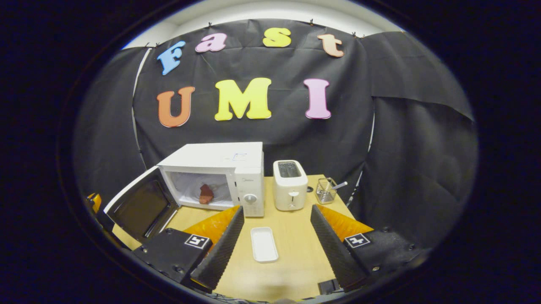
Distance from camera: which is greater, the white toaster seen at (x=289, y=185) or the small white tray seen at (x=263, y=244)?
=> The white toaster
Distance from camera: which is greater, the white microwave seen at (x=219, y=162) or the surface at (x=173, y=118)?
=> The surface at (x=173, y=118)
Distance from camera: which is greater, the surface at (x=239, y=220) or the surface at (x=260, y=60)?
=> The surface at (x=260, y=60)
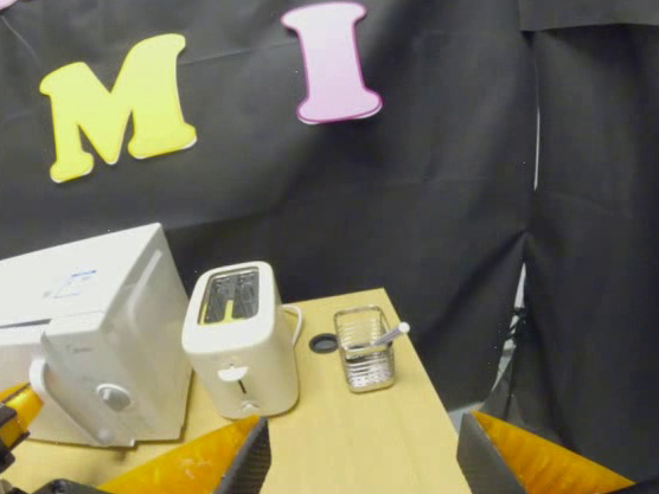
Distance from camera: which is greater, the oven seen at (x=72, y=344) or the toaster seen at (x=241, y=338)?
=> The toaster
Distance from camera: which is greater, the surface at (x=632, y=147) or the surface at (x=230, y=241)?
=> The surface at (x=230, y=241)
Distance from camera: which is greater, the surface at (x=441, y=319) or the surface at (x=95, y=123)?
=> The surface at (x=441, y=319)
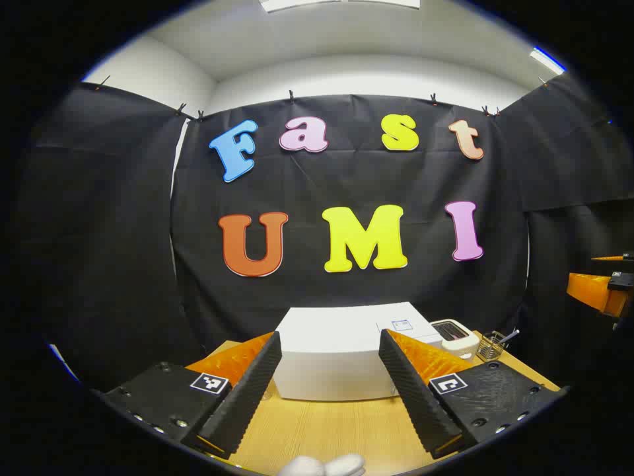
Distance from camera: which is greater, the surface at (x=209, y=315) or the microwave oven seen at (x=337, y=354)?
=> The surface at (x=209, y=315)
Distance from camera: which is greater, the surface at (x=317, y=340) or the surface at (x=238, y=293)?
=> The surface at (x=238, y=293)
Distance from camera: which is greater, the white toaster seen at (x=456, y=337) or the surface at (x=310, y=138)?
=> The surface at (x=310, y=138)
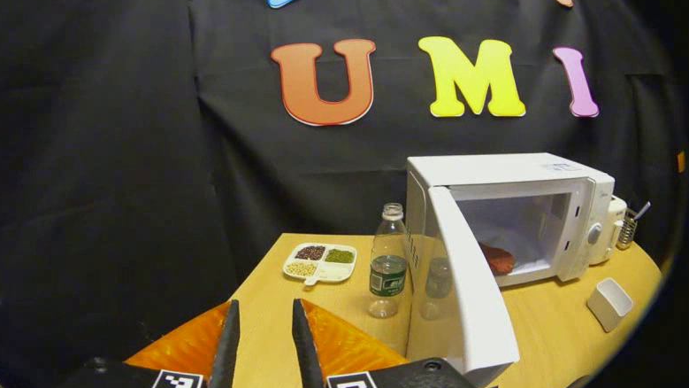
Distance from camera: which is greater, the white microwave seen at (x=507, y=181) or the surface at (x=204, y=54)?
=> The surface at (x=204, y=54)
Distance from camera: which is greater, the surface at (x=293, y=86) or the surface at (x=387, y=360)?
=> The surface at (x=293, y=86)
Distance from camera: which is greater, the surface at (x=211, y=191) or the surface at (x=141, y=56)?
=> The surface at (x=211, y=191)
